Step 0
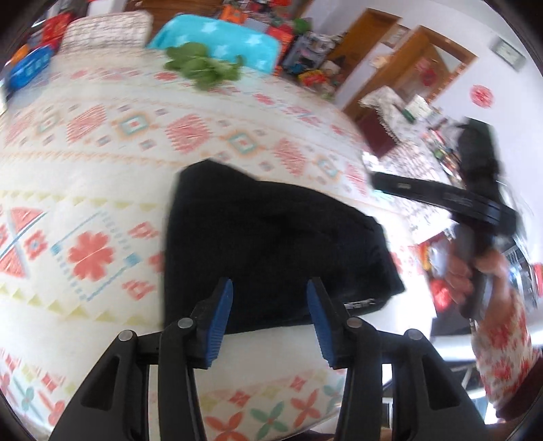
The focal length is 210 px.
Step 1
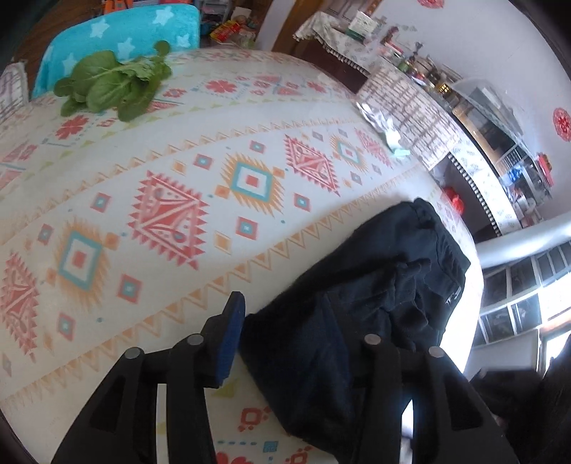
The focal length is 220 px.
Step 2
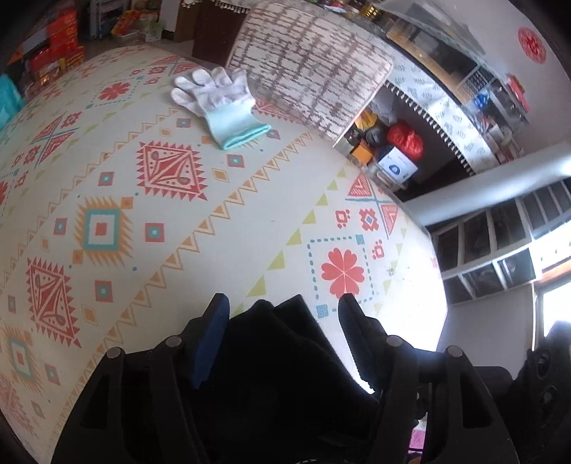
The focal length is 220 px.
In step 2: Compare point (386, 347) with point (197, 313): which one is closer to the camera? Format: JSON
{"estimate": "point (386, 347)"}
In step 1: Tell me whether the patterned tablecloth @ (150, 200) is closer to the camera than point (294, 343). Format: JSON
{"estimate": false}
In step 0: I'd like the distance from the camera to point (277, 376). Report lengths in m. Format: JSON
{"estimate_m": 0.177}
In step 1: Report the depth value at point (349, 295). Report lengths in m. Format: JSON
{"estimate_m": 0.173}
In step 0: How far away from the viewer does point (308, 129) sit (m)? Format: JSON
{"estimate_m": 0.461}
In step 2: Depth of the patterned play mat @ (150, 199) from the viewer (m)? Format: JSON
{"estimate_m": 0.175}
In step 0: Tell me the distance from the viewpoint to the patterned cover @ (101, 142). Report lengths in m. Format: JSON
{"estimate_m": 0.200}
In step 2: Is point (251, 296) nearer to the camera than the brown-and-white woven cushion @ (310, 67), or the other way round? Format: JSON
{"estimate": "point (251, 296)"}
